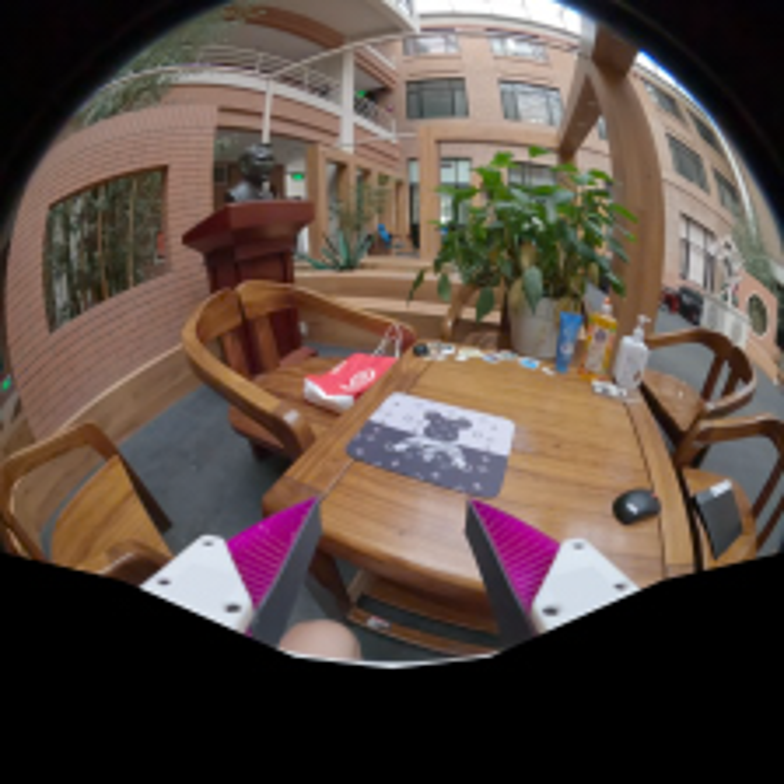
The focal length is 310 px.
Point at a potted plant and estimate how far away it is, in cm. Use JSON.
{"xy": [526, 239], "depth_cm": 98.0}
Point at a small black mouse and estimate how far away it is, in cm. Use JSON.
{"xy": [635, 505], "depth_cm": 31.5}
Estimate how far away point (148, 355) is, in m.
1.47
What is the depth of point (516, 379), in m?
0.70
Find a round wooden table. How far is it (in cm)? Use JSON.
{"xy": [526, 463], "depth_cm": 45.6}
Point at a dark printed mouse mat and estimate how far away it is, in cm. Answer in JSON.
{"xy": [435, 442], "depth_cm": 50.4}
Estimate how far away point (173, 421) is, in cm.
150.9
